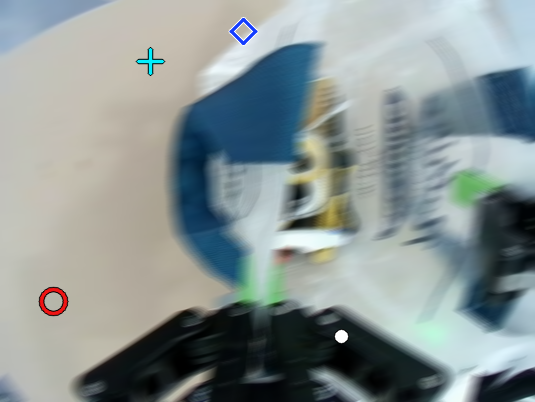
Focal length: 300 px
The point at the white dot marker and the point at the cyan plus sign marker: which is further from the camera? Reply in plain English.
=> Farther: the point at the cyan plus sign marker
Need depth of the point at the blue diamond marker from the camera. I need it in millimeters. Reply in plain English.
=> The camera is 331 mm from the point at the blue diamond marker.
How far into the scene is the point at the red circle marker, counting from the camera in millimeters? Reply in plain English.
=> About 324 mm from the camera.
